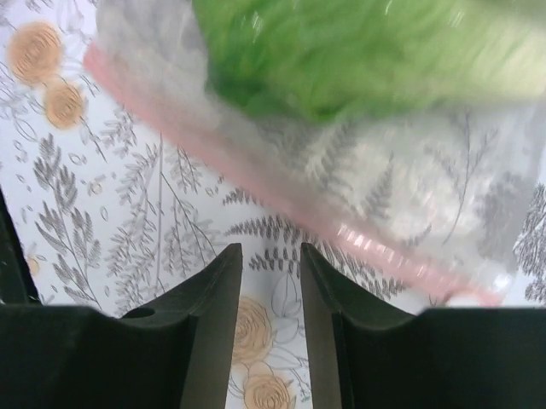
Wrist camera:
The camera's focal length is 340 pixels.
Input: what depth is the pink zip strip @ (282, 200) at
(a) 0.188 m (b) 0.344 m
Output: a
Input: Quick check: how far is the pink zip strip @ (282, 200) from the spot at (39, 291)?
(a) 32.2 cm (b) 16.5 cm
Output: b
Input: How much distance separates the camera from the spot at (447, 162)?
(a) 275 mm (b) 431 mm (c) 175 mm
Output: c
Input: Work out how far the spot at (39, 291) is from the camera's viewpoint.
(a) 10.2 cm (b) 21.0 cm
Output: b
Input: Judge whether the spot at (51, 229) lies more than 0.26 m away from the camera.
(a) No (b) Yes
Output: a
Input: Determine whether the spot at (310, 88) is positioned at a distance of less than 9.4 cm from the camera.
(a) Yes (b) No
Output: b
